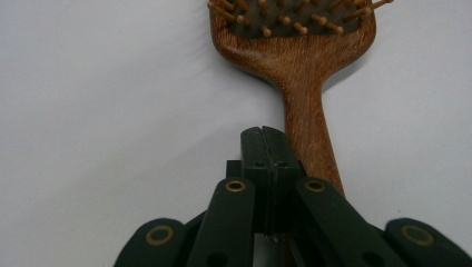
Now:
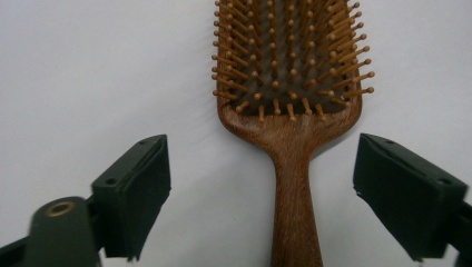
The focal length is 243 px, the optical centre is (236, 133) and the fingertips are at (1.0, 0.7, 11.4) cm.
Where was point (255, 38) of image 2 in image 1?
out of view
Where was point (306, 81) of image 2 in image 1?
out of view
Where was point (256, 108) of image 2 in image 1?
[258, 29]
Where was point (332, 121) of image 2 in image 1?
[345, 42]
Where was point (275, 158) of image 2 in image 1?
[282, 83]
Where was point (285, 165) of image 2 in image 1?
[294, 90]
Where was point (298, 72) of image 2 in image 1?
out of view
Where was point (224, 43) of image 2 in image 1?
out of view
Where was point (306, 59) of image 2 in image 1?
out of view
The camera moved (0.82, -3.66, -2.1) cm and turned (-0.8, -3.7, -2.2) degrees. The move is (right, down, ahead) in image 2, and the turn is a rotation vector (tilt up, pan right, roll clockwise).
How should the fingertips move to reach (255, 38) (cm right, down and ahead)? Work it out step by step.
Match in image 1: out of view, so can't triangulate
Depth ≈ 12.8 cm
Right of the camera = (x - centre x) · depth / focal length = (255 - 236) · 12.8 / 243 = 1.0 cm
Down from the camera = (y - centre y) · depth / focal length = (38 - 133) · 12.8 / 243 = -5.0 cm
Offset = (right, down, depth) - fingertips = (1.0, -5.0, 12.8) - (1.0, 0.7, 11.4) = (0.0, -5.7, 1.4) cm
Between the fingers? no
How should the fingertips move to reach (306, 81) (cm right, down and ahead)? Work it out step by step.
Match in image 1: out of view, so can't triangulate
Depth ≈ 12.8 cm
Right of the camera = (x - centre x) · depth / focal length = (306 - 236) · 12.8 / 243 = 3.7 cm
Down from the camera = (y - centre y) · depth / focal length = (81 - 133) · 12.8 / 243 = -2.7 cm
Offset = (right, down, depth) - fingertips = (3.7, -2.7, 12.8) - (1.0, 0.7, 11.4) = (2.7, -3.4, 1.4) cm
Between the fingers? no
